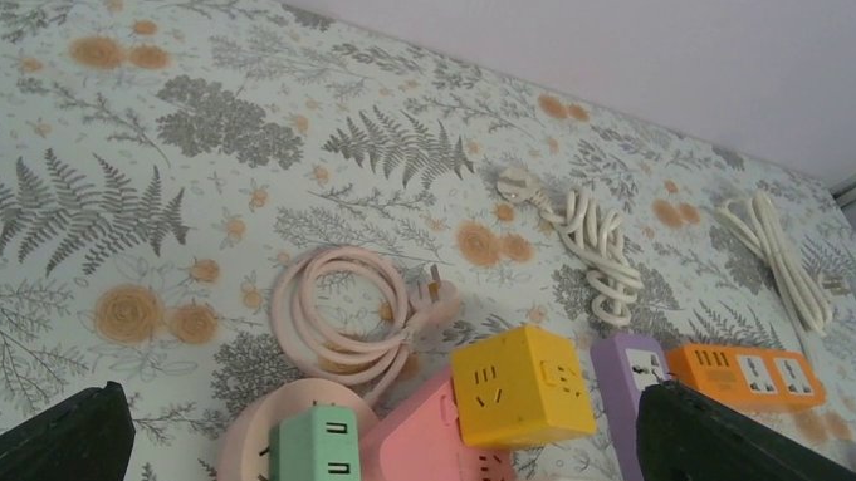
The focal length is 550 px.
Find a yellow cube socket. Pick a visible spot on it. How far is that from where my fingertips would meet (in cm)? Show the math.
Where the fingertips would meet: pixel (381, 413), depth ≈ 9.5 cm
Yellow cube socket: pixel (521, 384), depth ≈ 30.9 cm
Forward = object depth - fingertip depth = 30.9 - 9.5 = 21.4 cm
Right of the fingertips ≈ 8.4 cm
Down from the fingertips ≈ 6.1 cm
Distance = √(forward² + right² + down²) = √(21.4² + 8.4² + 6.1²) = 23.8 cm
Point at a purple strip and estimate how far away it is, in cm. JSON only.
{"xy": [627, 376], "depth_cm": 42.2}
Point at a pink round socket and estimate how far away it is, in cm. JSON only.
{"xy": [250, 464], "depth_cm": 27.1}
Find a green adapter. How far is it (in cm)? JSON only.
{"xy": [316, 455], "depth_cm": 24.6}
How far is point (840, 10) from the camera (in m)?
0.586
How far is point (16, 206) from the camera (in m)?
0.355
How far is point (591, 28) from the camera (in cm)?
60.9
